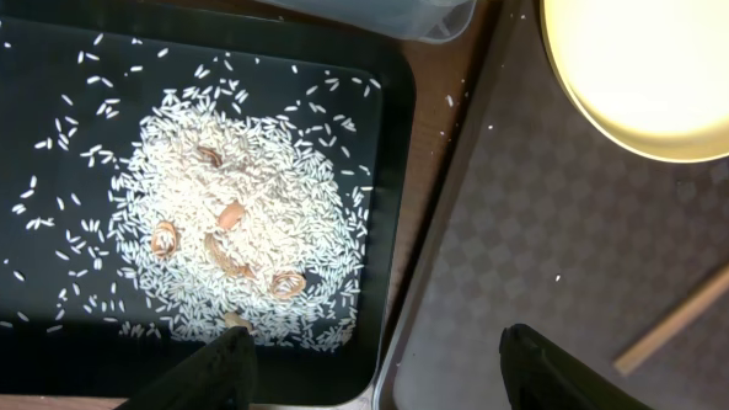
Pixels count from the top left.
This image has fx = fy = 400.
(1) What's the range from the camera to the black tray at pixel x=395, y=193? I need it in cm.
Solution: About 21.5 centimeters.
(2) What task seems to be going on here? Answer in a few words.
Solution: Possibly picking brown pieces out of rice.
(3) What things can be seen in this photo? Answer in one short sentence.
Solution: There are two dark trays, white rice with small brown pieces in it, a pale yellow bowl, part of a clear plastic container, a wooden stick and two black gripper fingers.
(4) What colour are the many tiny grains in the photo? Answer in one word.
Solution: White
